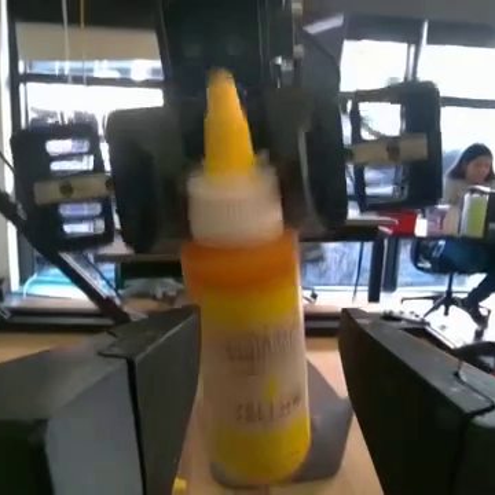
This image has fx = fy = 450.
* **the white cap located at x=235, y=213_width:** 1.7 cm
* **real distance the yellow bottle located at x=242, y=249 to the white cap located at x=235, y=213:** 1.0 cm
* **the white cap located at x=235, y=213 long side:** 2.4 cm
* **the yellow bottle located at x=242, y=249 distance from viewpoint:** 11.7 cm
